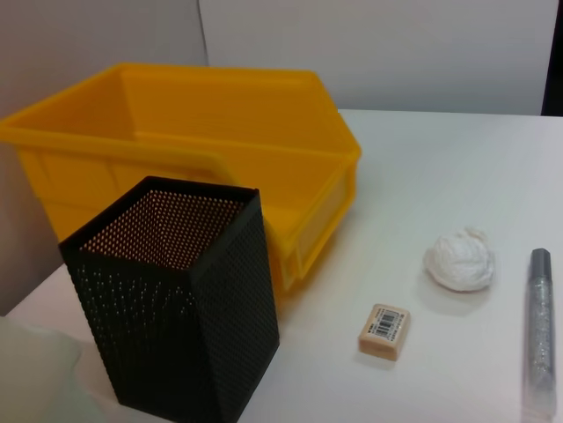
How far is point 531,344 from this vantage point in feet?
0.982

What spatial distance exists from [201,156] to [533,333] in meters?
0.211

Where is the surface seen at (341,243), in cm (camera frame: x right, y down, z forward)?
(5.2, 2.3, 41.3)

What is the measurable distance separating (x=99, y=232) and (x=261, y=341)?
106mm

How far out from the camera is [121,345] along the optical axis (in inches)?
10.55

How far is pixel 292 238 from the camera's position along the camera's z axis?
1.036 feet

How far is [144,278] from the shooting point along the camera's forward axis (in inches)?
9.17

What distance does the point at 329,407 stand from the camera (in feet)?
0.941

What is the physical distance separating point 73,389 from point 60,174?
6.53 inches

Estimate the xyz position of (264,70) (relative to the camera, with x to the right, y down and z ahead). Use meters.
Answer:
(-0.008, -0.108, 0.408)

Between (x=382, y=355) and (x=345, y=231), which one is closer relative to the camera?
(x=382, y=355)

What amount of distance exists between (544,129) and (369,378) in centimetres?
36.6

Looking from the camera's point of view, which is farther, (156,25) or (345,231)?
(156,25)

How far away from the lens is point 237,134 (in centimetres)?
43.9

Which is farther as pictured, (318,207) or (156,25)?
(156,25)

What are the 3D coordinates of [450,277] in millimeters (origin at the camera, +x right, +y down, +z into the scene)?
(111, 40, 341)

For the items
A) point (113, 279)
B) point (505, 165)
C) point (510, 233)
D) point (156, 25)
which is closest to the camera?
point (113, 279)

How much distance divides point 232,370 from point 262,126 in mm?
214

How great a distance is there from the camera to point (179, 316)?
238 mm

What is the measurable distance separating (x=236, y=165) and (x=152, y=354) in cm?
22.1

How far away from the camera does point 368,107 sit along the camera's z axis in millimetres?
685

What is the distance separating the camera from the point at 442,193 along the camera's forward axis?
459 mm

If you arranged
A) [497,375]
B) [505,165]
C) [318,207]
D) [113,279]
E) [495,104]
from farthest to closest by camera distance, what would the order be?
[495,104], [505,165], [318,207], [497,375], [113,279]
